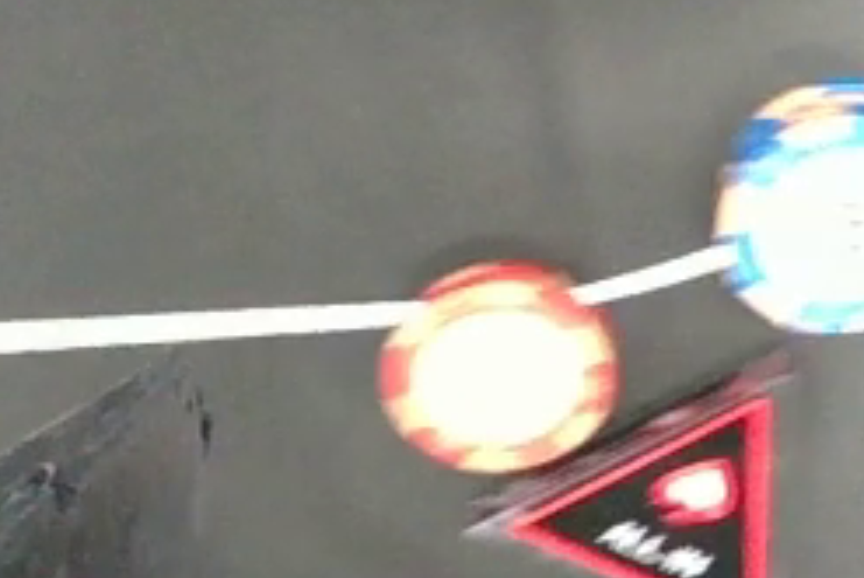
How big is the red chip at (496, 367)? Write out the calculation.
Actual size ≈ 4.3 cm
Opposite edges: (383, 367), (617, 367)
Apparent size = 617 − 383 = 234 px
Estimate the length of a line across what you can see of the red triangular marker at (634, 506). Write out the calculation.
Actual size ≈ 5.4 cm
Opposite edges: (495, 504), (771, 508)
Apparent size = √((771 − 495)² + (508 − 504)²) = 276 px
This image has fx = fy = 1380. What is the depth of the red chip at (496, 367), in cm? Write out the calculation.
Distance = focal length × actual size / apparent size = 1380 × 4.3 / 234 = 25.4 cm
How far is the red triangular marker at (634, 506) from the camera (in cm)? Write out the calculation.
Distance = focal length × actual size / apparent size = 1380 × 5.4 / 276 = 27.0 cm
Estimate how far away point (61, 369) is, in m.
0.271
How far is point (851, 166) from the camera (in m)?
0.223
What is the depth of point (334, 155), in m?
0.249
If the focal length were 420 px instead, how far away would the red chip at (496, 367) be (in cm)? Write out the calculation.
Distance = focal length × actual size / apparent size = 420 × 4.3 / 234 = 7.7 cm
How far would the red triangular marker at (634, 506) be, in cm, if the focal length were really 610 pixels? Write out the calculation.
Distance = focal length × actual size / apparent size = 610 × 5.4 / 276 = 11.9 cm
